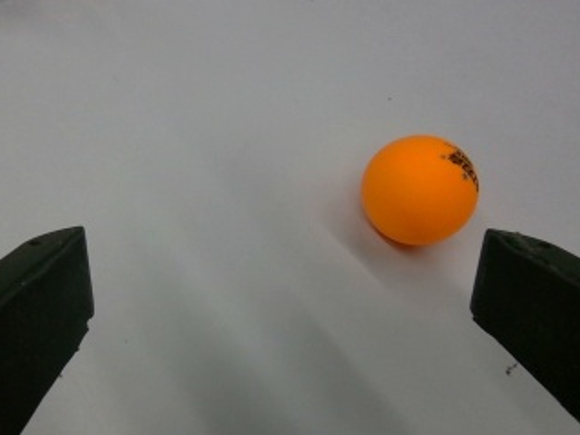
Q: is the ball over 0.06 metres wide
A: No.
Q: Find the depth of the ball. (in m)
A: 0.128 metres, roughly.
